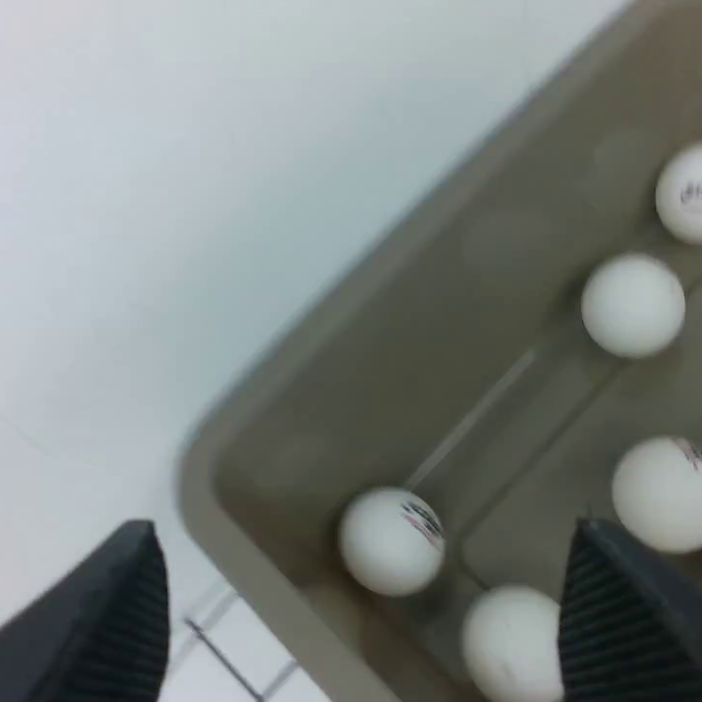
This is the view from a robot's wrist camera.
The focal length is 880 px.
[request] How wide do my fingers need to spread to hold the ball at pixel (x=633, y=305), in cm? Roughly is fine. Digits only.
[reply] 4
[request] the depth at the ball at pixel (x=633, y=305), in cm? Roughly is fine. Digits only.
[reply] 35
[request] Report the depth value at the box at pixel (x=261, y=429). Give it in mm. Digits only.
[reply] 309
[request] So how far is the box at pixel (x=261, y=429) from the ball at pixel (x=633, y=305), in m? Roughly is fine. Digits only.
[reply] 0.16
